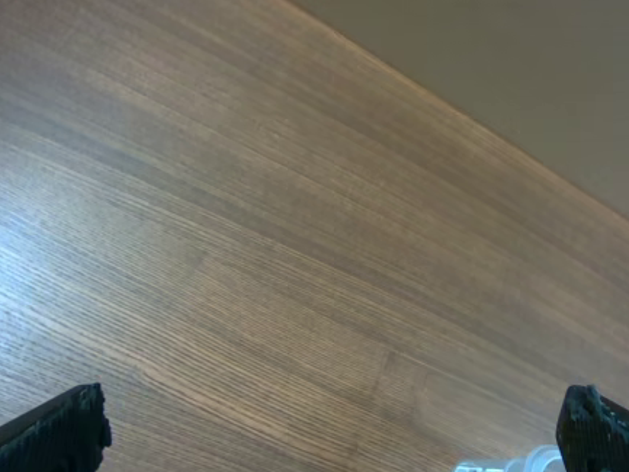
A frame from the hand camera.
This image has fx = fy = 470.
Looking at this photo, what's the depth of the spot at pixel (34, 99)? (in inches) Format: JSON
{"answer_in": 14.2}
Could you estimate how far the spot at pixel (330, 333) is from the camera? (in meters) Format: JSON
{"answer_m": 0.367}
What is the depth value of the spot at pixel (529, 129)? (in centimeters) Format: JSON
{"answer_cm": 49.6}
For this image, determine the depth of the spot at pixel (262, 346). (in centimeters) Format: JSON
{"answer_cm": 34.6}
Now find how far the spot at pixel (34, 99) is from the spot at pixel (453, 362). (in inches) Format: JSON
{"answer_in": 15.3}
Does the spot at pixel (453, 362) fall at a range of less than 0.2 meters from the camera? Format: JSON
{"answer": false}
